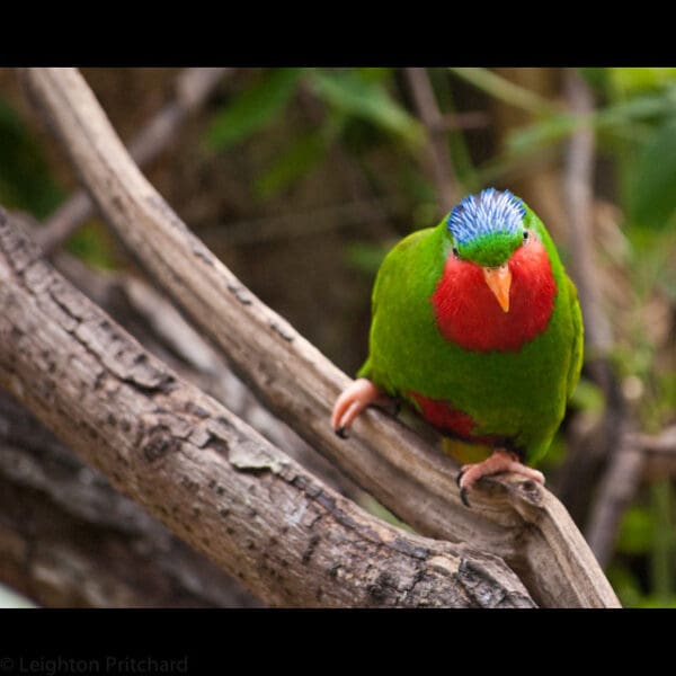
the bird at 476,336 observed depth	0.534 metres
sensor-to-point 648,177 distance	0.671 metres
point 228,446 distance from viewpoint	0.544 metres
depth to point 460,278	0.524 metres
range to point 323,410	0.580 metres
